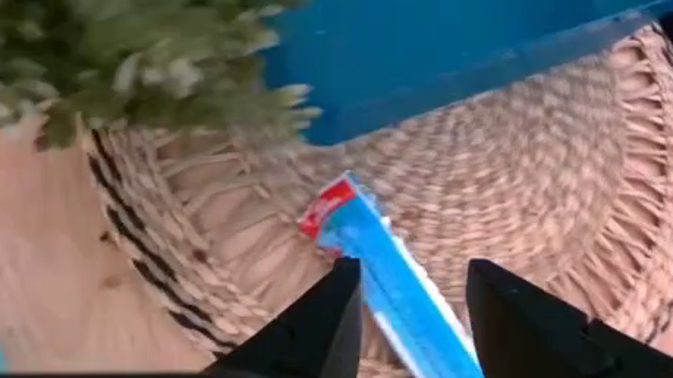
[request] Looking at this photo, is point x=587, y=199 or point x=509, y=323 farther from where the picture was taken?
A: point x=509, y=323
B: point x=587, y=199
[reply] B
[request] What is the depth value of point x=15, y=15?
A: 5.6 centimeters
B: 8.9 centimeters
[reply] B
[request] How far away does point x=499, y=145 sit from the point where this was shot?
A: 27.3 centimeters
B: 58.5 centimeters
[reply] A
